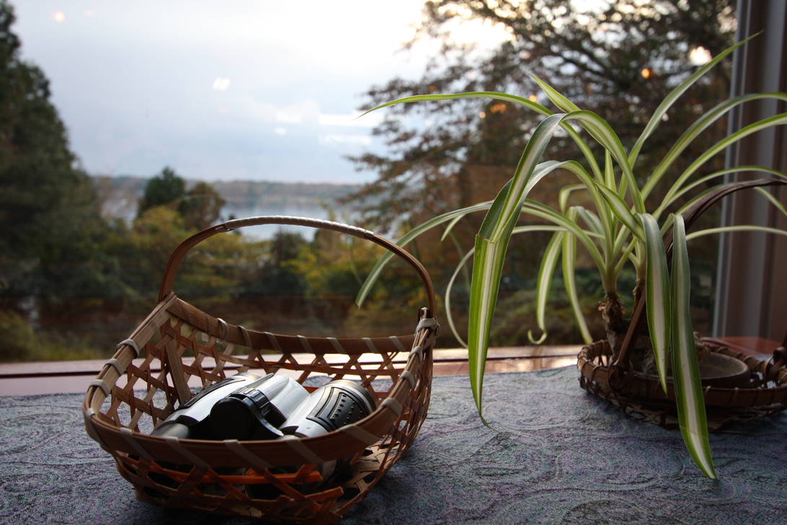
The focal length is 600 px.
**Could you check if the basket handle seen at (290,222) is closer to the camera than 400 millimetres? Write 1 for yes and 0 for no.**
0

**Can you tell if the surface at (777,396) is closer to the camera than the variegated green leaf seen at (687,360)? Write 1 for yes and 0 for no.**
0

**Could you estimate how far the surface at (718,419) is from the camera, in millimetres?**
534

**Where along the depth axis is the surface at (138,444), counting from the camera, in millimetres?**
358

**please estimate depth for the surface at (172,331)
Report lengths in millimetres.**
492

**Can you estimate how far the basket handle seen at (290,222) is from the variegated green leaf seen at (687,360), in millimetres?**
308

